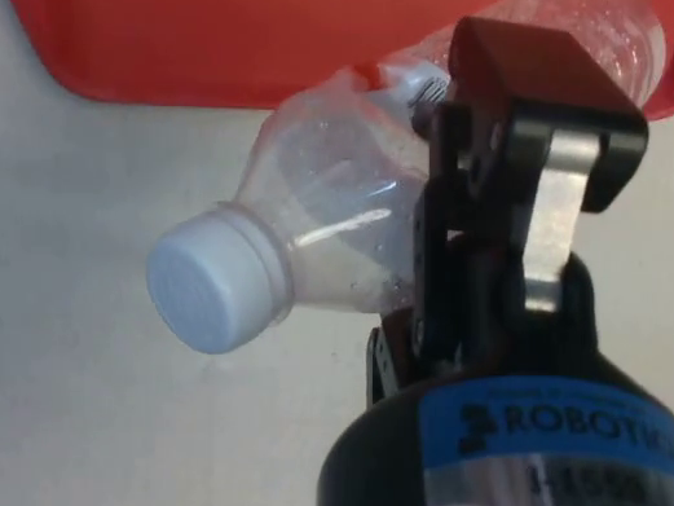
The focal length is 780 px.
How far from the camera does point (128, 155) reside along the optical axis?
1.356 feet

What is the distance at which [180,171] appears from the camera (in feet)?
1.392

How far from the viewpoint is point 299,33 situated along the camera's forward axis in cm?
39.4

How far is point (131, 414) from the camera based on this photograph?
508 millimetres

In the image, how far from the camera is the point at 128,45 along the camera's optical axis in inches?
14.96

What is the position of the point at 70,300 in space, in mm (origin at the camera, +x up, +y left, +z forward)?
(-27, 152, 452)

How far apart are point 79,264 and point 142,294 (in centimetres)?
4.0

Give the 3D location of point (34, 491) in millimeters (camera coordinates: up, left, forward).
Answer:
(-158, 200, 525)

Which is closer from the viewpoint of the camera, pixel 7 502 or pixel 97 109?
pixel 97 109

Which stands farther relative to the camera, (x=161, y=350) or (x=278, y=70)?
(x=161, y=350)

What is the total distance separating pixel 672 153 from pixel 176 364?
0.334 metres

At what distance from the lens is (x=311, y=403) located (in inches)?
21.10

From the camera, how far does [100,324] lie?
46.5 centimetres

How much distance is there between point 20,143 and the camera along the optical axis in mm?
398

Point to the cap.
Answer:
(206, 282)

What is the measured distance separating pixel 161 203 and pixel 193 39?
94mm

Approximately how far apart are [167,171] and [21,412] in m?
0.187

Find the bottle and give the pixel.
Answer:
(342, 218)

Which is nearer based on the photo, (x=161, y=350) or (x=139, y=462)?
(x=161, y=350)
